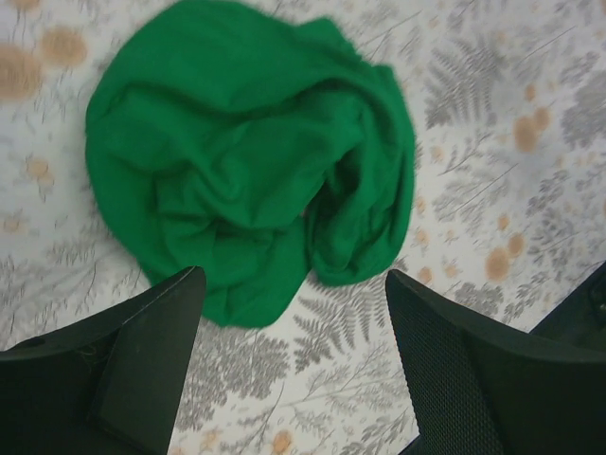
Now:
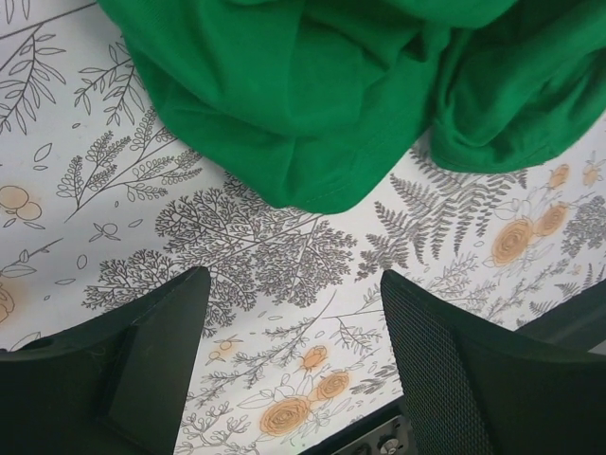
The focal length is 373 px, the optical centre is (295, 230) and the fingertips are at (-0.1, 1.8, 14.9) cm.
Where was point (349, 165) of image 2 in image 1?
[264, 295]
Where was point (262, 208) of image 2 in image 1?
[219, 332]
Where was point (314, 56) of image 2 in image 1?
[224, 250]
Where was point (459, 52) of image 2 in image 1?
[312, 225]
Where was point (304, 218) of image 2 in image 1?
[248, 334]
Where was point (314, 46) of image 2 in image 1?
[223, 246]
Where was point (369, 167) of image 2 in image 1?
[278, 294]
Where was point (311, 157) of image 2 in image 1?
[238, 296]
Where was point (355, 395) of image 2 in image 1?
out of view
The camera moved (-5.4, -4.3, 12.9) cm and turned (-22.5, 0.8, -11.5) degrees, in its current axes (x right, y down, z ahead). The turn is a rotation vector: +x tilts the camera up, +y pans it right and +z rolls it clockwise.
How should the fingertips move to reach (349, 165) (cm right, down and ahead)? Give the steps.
Match in image 1: (264, 295)
Lens distortion: small
With the camera's turn undone = (264, 295) rotated by (22.5, -0.8, 11.5) degrees = (261, 139)
Disparity in x = 261 − 349 = -88 px
Pixels from centre = 261 − 295 = -34 px
Depth = (focal length × move right − pixels from centre × move ahead) ÷ disparity = (373 × (-5.4) − (-34) × 12.9) ÷ (-88) = (-2014.2 − (-438.6)) ÷ (-88) = -1575.6 ÷ (-88) = 17.9 cm
Right of the camera = (x − centre x) × depth ÷ focal length = (349 − 295) × 17.9 ÷ 373 = 2.6 cm
Down from the camera = (y − centre y) × depth ÷ focal length = (165 − 230) × 17.9 ÷ 373 = -3.1 cm
Offset = (right, down, depth) − fingertips = (2.6, -3.1, 17.9) − (-0.1, 1.8, 14.9) = (2.7, -4.9, 3.0) cm
Is that point where the fingertips would close? no
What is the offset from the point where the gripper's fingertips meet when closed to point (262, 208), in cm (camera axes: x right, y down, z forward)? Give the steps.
Match in image 1: (219, 332)
Lens distortion: small
With the camera's turn undone = (219, 332) rotated by (22.5, -0.8, 11.5) degrees = (211, 166)
Disparity in x = 211 − 262 = -51 px
Pixels from centre = 211 − 295 = -84 px
Depth = (focal length × move right − pixels from centre × move ahead) ÷ disparity = (373 × (-5.4) − (-84) × 12.9) ÷ (-51) = (-2014.2 − (-1083.6)) ÷ (-51) = -930.6 ÷ (-51) = 18.2 cm
Right of the camera = (x − centre x) × depth ÷ focal length = (262 − 295) × 18.2 ÷ 373 = -1.6 cm
Down from the camera = (y − centre y) × depth ÷ focal length = (208 − 230) × 18.2 ÷ 373 = -1.1 cm
Offset = (right, down, depth) − fingertips = (-1.6, -1.1, 18.2) − (-0.1, 1.8, 14.9) = (-1.5, -2.9, 3.3) cm
Is that point where the fingertips would close? no
